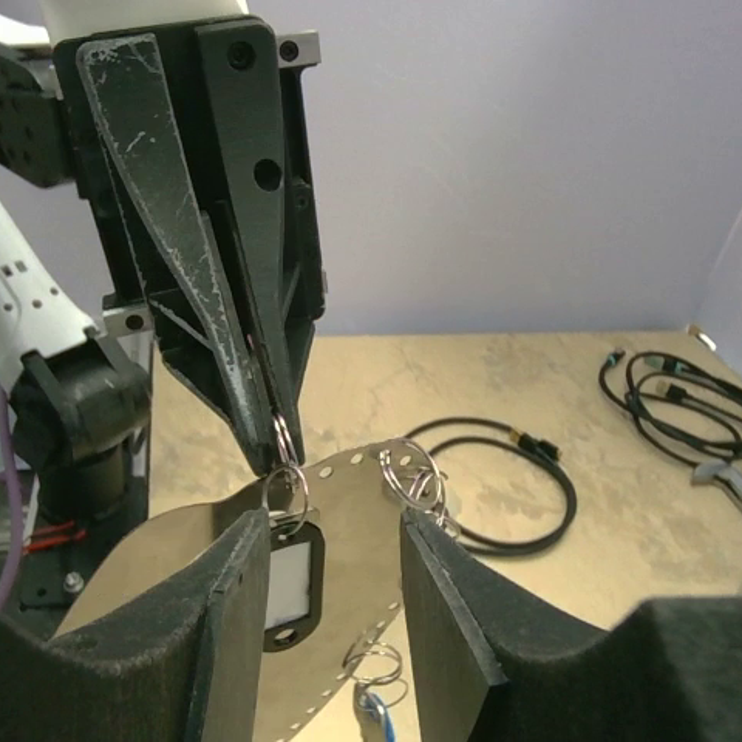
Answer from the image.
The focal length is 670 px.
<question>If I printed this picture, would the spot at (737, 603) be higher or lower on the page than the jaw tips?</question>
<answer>lower</answer>
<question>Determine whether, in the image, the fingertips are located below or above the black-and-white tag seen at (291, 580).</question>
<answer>above</answer>
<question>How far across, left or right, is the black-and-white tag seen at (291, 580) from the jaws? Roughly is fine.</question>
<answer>12 millimeters left</answer>
